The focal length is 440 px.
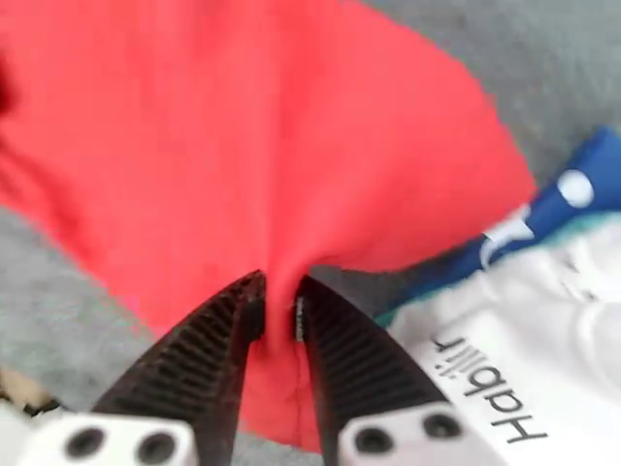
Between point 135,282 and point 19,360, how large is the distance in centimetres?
10.5

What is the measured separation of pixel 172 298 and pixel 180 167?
0.061m

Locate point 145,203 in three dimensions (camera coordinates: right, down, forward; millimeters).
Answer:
(-66, -10, 183)

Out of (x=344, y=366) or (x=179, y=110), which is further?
(x=179, y=110)

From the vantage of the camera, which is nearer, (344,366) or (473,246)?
(344,366)

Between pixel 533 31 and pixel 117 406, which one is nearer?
pixel 117 406

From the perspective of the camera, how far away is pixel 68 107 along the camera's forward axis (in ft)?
0.554

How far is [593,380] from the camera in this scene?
0.140 m

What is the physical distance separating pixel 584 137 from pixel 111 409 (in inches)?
7.31

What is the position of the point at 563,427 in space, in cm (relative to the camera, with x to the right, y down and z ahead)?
(10.4, 8.1, 17.8)

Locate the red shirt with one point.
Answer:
(243, 146)

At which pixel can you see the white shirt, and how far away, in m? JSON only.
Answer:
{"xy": [524, 379], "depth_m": 0.170}

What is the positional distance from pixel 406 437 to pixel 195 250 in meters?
0.134

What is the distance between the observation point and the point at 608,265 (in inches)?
5.19

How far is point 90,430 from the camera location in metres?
0.074

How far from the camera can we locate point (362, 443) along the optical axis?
7.5 cm

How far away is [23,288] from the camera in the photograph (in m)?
0.221

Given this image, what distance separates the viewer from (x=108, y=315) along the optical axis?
226mm

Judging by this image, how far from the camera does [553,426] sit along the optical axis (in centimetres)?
18.0
